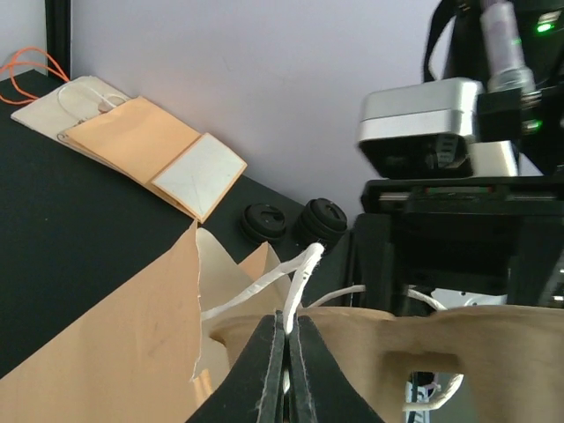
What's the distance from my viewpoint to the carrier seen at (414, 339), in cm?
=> Looking through the camera, the carrier seen at (414, 339) is about 12.5 centimetres away.
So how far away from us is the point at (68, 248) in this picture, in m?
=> The point at (68, 248) appears at a camera distance of 0.461 metres.
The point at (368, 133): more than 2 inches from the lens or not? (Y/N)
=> Y
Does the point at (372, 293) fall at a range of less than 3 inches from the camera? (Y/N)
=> N
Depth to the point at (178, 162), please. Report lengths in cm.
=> From the viewpoint of this photo, the point at (178, 162) is 63.4 centimetres away.
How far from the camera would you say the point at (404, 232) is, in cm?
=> From the lens, the point at (404, 232) is about 18.6 centimetres away.
